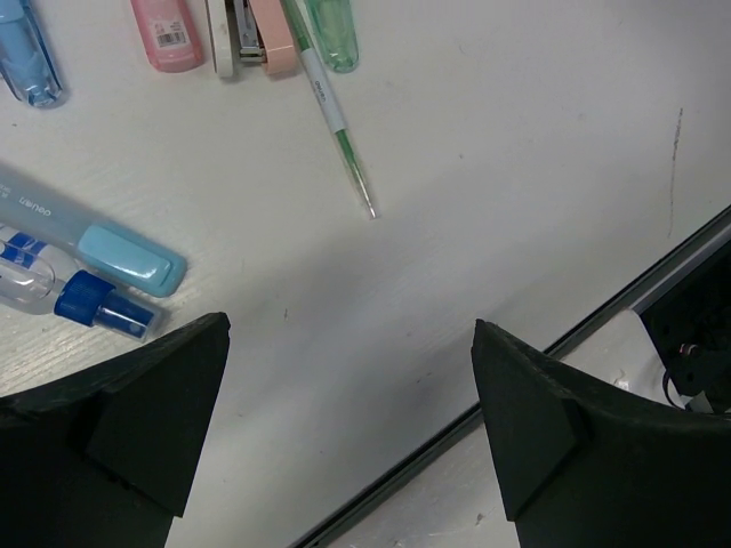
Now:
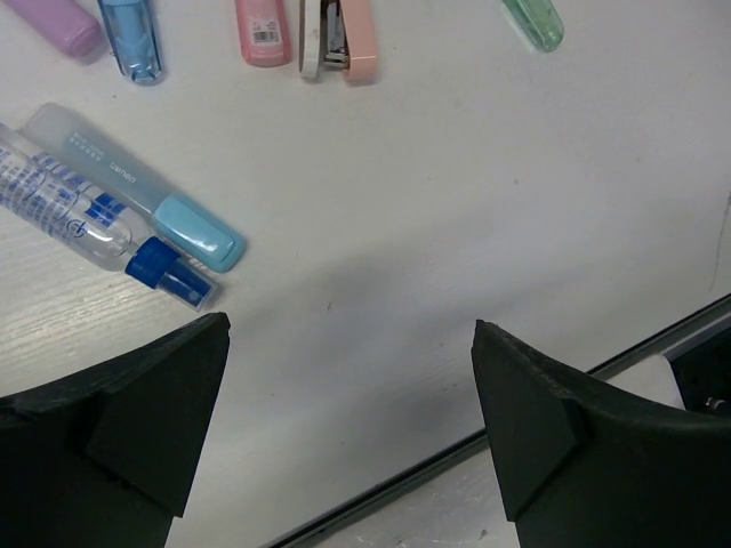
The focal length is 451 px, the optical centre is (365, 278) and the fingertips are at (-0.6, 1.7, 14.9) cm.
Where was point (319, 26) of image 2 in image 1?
[226, 21]
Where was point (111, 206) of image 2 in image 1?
[28, 246]
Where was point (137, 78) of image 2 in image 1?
[36, 101]
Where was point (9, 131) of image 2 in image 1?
out of view
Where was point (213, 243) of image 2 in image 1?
[149, 268]
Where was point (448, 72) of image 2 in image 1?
[374, 52]
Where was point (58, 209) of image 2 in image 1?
out of view
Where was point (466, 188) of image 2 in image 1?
[411, 170]
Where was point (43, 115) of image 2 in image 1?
out of view
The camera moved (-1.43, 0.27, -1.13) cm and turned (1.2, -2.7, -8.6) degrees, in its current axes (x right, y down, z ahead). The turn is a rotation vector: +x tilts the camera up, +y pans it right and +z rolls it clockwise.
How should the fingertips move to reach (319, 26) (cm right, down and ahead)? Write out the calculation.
Same point in image 1: (226, 21)
Lens distortion: small
Corrected for the turn = (226, 21) rotated by (-1.2, 2.7, 8.6) degrees = (289, 20)
Parallax in x = 289 − 319 = -30 px
Pixels from centre = 289 − 365 = -76 px
Depth = (focal length × move right − pixels from centre × move ahead) / parallax = (451 × (-1.43) − (-76) × (-1.13)) / (-30) = (-644.93 − 85.88) / (-30) = -730.81 / (-30) = 24.4 cm
Right of the camera ≈ -2.5 cm
Down from the camera ≈ -13.8 cm
Offset = (right, down, depth) − fingertips = (-2.5, -13.8, 24.4) − (-0.6, 1.7, 14.9) = (-1.9, -15.5, 9.5) cm
Would closing now pinch that exact spot? no
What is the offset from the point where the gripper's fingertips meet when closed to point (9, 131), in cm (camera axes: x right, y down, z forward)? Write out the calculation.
Same point in image 1: out of view, so can't triangulate
Estimated depth ≈ 20.9 cm
Right of the camera ≈ -16.8 cm
Down from the camera ≈ -6.9 cm
Offset = (right, down, depth) − fingertips = (-16.8, -6.9, 20.9) − (-0.6, 1.7, 14.9) = (-16.2, -8.6, 6.0) cm
Would closing now pinch that exact spot? no
